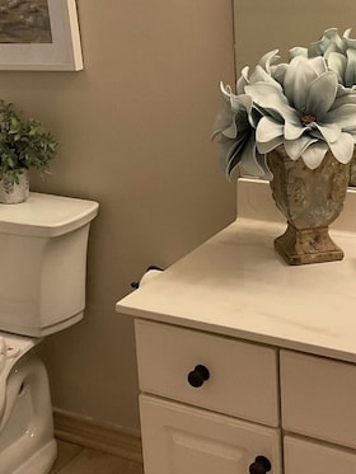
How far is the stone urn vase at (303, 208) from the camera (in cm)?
154.1
